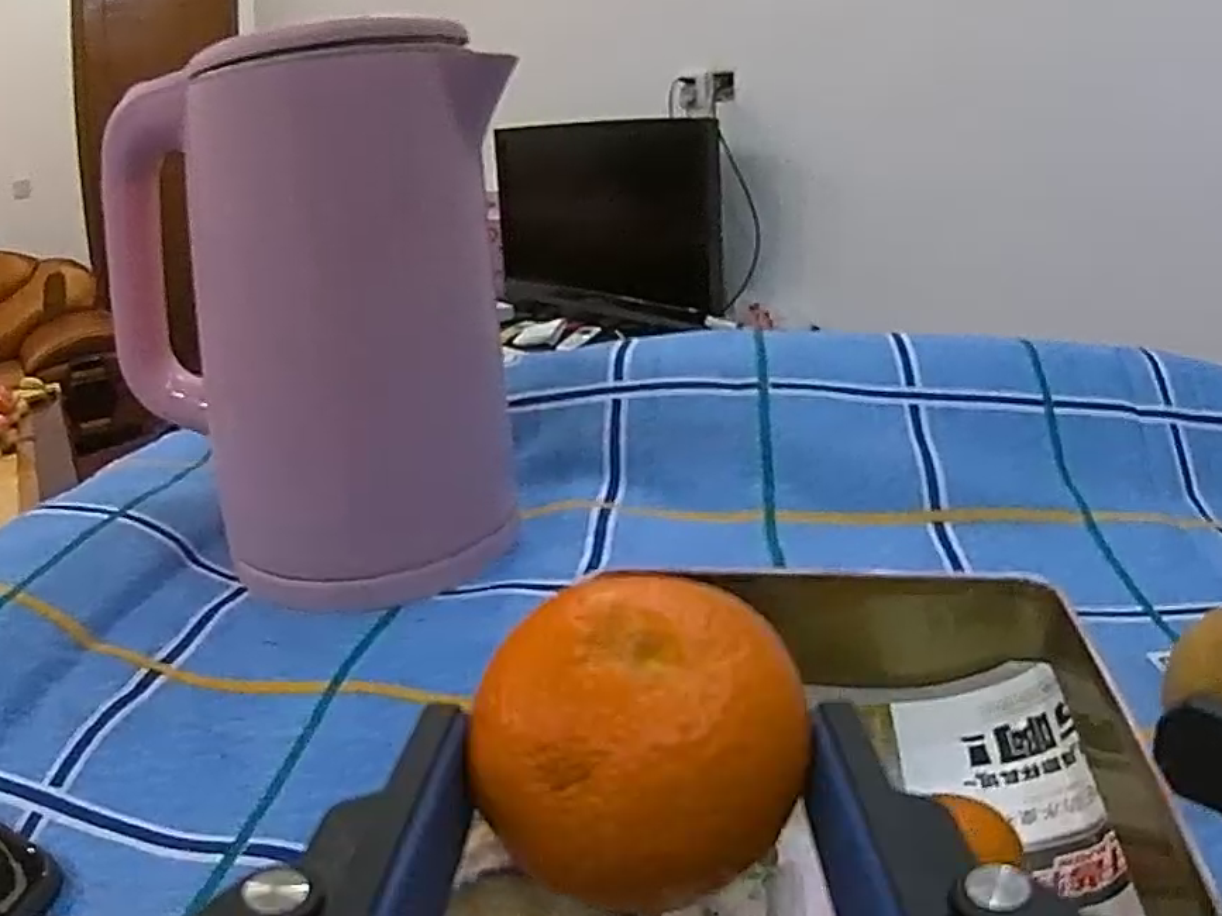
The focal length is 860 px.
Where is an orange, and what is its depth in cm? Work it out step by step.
Position in the image: (634, 729)
Edges: (470, 730), (807, 755)
Size in pixels = sqrt((807 - 470)^2 + (755 - 730)^2) = 338 px
Actual size: about 4.3 cm
Depth = focal length * actual size / size in pixels = 860 * 4.3 / 338 = 10.9 cm
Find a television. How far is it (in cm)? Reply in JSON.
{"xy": [611, 207], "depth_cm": 196.9}
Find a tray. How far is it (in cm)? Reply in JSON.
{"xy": [861, 634], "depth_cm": 26.6}
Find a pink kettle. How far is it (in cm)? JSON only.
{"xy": [346, 399], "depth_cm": 31.0}
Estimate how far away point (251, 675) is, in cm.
28.5
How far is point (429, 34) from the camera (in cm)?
28.1
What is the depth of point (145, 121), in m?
0.30
